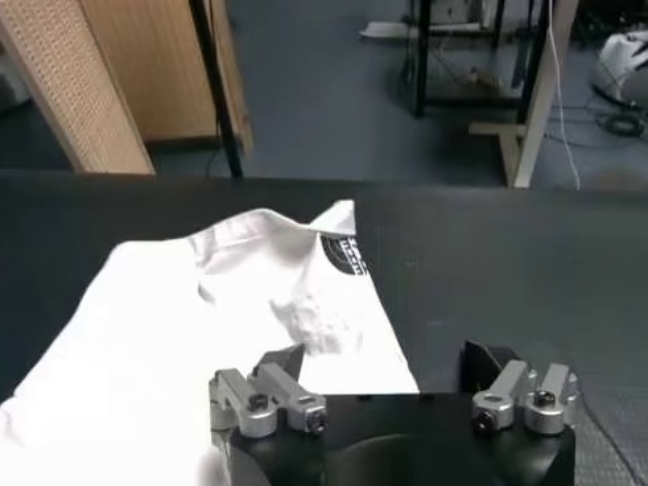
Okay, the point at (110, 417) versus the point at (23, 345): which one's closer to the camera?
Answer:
The point at (110, 417)
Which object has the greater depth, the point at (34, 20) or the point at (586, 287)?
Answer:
The point at (34, 20)
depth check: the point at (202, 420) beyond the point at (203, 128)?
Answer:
No
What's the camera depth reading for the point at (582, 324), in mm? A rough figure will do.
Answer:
219 millimetres
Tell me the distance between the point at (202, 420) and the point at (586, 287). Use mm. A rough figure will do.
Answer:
217 millimetres
